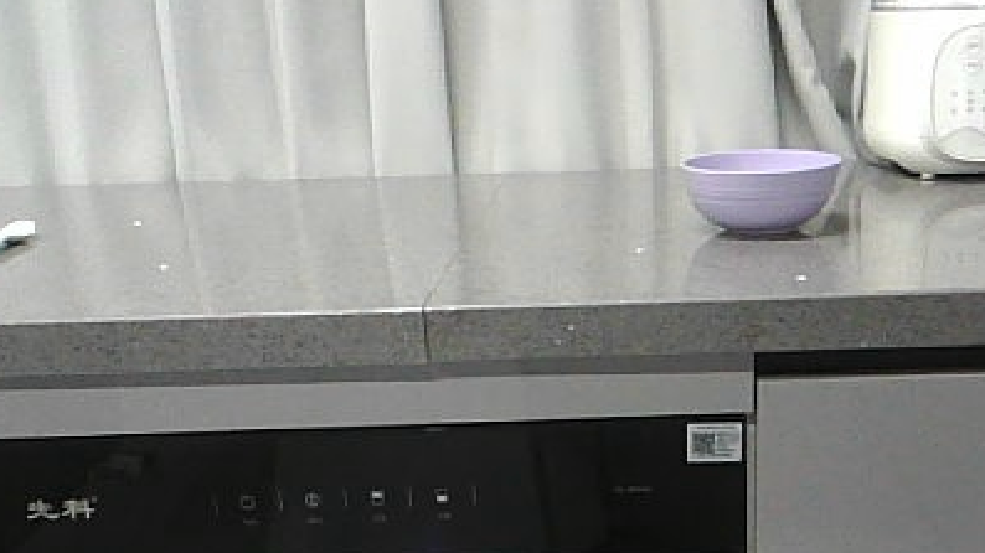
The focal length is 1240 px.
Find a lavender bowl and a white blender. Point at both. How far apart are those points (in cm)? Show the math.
Lavender bowl: at (757, 192), depth ~ 99.1 cm
White blender: at (978, 13), depth ~ 120.1 cm
Difference in the image plane ~ 31.5 cm
Depth difference = 120.1 - 99.1 = 21.0 cm
Distance = sqrt(difference in the image plane**2 + depth difference**2) = sqrt(31.5**2 + 21.0**2) = 37.9 cm
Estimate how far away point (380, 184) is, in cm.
139.0
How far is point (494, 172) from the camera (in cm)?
146.4
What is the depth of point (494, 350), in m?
0.855
